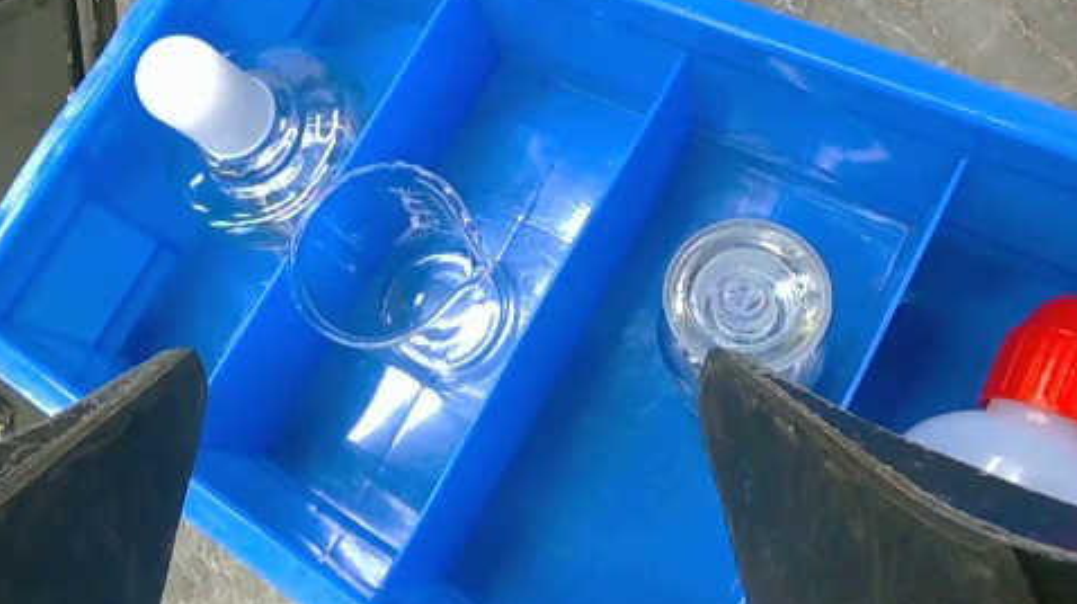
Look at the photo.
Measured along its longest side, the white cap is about 0.046 m.
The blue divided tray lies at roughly 0.292 m from the camera.
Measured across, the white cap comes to 0.026 m.
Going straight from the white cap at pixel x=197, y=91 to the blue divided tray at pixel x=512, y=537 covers 0.174 m.
